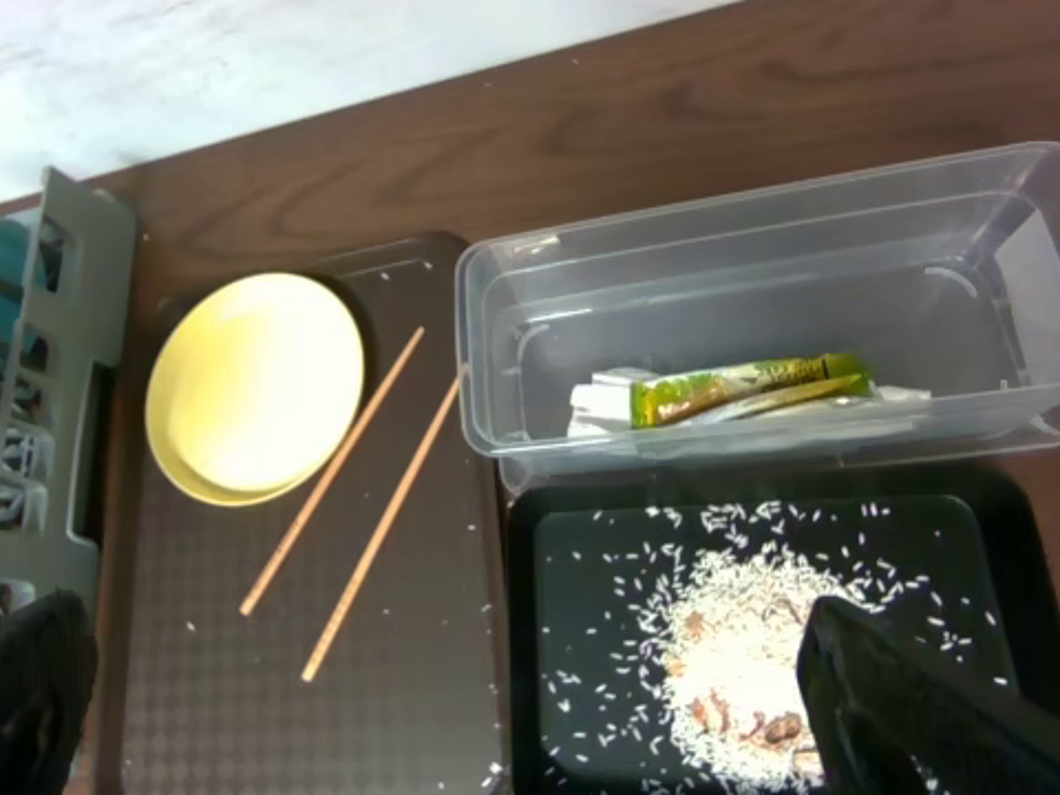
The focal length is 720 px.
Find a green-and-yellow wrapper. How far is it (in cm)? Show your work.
Position in the image: (681, 396)
Endpoints: (631, 406), (867, 367)
Size in the image = √((867 - 631)² + (406 - 367)²) = 239 px
Physical size ≈ 13.2 cm
Distance from the camera = focal length · physical size / size in the image = 720 · 13.2 / 239 = 39.8 cm
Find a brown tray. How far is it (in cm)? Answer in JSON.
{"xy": [391, 727], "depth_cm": 44.6}
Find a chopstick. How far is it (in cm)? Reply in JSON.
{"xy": [387, 383], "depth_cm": 52.8}
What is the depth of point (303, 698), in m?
0.470
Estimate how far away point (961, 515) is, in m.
0.392
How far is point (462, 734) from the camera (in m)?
0.432
